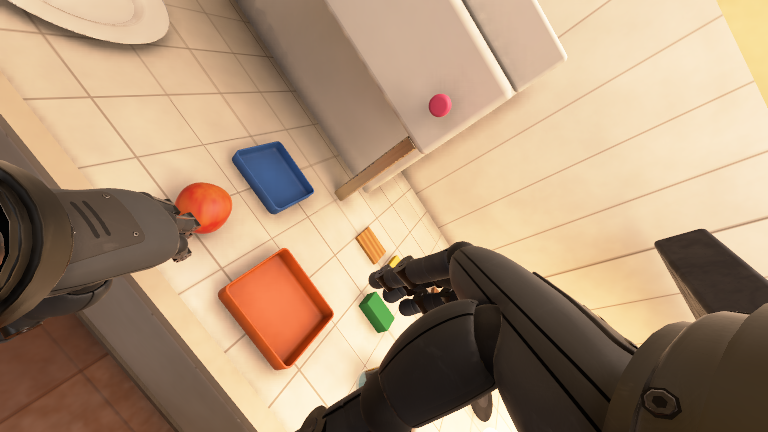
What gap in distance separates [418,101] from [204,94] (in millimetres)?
423

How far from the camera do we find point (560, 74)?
0.676m

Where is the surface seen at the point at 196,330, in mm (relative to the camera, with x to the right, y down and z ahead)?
(-246, 150, 360)

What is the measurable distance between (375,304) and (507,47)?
486 millimetres

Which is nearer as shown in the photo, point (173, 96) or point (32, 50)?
point (32, 50)

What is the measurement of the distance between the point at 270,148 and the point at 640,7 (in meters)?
0.830

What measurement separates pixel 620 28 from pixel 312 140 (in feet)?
2.418

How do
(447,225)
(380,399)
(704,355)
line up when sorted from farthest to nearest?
(447,225) > (380,399) > (704,355)

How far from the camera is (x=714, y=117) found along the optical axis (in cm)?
59.3

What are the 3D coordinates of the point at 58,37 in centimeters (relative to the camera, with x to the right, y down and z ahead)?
(-46.1, -25.3, 38.9)

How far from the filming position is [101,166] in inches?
14.31

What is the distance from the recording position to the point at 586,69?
2.137 ft

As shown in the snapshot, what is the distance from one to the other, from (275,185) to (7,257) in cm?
48.0

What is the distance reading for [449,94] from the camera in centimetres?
35.1

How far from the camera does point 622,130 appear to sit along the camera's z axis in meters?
0.667

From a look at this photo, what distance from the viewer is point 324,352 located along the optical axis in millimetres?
481

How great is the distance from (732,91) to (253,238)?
0.994 meters

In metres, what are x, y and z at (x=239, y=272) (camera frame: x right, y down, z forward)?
(-0.228, 0.089, 0.434)

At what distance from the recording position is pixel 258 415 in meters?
0.370

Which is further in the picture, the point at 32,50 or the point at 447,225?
the point at 447,225

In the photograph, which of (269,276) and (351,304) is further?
(351,304)

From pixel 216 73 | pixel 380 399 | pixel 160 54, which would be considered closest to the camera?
pixel 380 399

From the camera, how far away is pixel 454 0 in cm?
31.2
